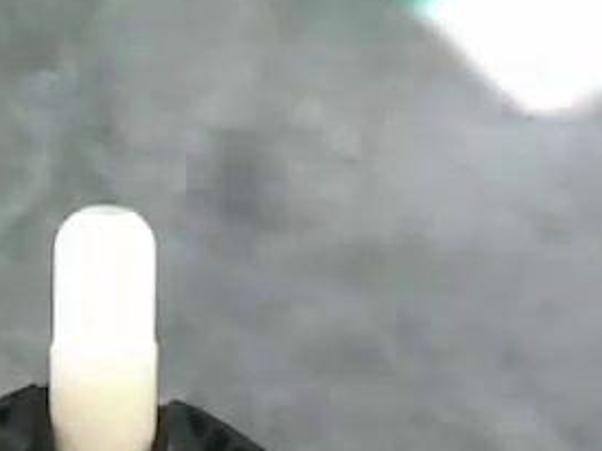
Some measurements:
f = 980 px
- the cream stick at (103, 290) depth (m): 0.123
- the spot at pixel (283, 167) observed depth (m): 0.142
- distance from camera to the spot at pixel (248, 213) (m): 0.143
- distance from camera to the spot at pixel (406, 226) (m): 0.146
